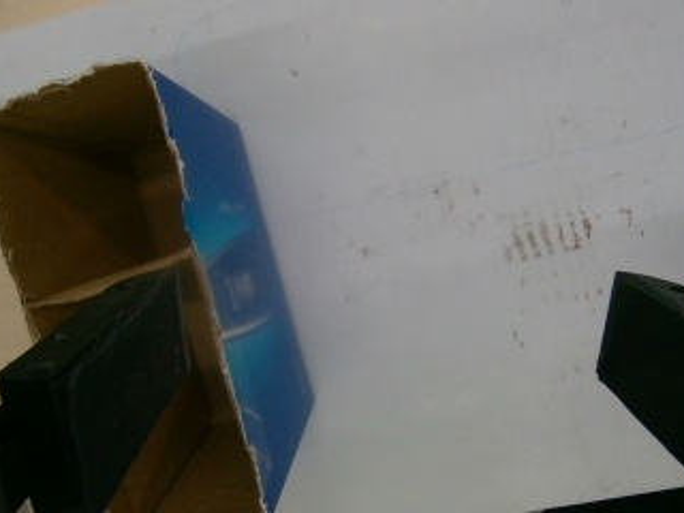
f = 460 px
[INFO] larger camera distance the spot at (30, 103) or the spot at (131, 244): the spot at (131, 244)
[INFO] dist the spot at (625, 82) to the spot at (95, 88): 375 millimeters
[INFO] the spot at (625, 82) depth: 361 millimeters
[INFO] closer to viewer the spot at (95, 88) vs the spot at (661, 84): the spot at (95, 88)
